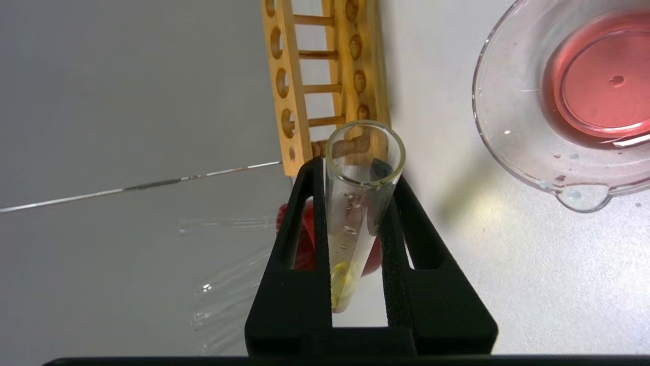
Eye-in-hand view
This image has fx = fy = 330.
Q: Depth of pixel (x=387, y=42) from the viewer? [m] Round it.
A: 0.26 m
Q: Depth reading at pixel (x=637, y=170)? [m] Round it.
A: 0.14 m
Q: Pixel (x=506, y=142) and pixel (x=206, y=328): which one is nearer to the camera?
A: pixel (x=506, y=142)
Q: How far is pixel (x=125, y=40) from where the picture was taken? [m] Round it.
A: 0.36 m
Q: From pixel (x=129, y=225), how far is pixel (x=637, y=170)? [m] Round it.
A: 0.43 m
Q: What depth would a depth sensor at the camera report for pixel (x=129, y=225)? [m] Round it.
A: 0.37 m
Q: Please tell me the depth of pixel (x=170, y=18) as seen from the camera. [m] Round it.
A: 0.38 m
